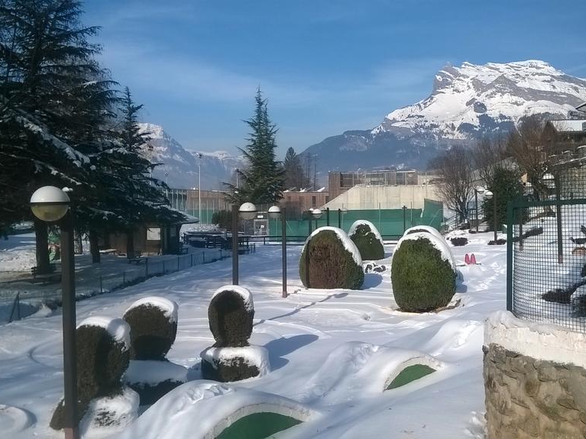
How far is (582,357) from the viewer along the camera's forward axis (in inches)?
196

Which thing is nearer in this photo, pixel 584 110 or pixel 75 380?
pixel 75 380

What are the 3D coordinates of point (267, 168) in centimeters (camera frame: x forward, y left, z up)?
(6153, 253, 502)

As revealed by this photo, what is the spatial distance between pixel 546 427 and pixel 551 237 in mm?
1850

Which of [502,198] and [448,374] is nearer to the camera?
[448,374]

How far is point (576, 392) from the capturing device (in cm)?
499

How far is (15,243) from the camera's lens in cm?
5573

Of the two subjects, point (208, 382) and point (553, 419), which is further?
point (208, 382)

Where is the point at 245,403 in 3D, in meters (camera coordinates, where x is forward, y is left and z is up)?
(7.41, 0.56, -2.17)

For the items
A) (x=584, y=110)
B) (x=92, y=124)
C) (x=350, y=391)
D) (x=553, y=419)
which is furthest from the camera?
(x=584, y=110)

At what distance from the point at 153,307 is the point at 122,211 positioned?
20.4 m

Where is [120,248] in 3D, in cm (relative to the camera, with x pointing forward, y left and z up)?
(4316, 1172, -198)

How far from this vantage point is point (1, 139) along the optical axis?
903 inches

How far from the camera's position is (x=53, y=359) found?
41.4ft

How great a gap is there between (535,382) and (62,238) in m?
5.52

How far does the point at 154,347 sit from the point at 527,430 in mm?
6486

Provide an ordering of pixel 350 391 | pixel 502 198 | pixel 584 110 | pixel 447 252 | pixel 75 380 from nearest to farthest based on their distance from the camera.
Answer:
pixel 75 380
pixel 350 391
pixel 447 252
pixel 502 198
pixel 584 110

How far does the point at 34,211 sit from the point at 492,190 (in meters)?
34.1

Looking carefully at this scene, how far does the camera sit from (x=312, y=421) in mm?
8083

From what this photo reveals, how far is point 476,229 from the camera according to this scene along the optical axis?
1677 inches

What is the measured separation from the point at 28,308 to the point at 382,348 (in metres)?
12.5

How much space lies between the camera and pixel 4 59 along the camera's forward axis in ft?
78.0

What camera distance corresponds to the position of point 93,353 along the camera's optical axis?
8.37 m
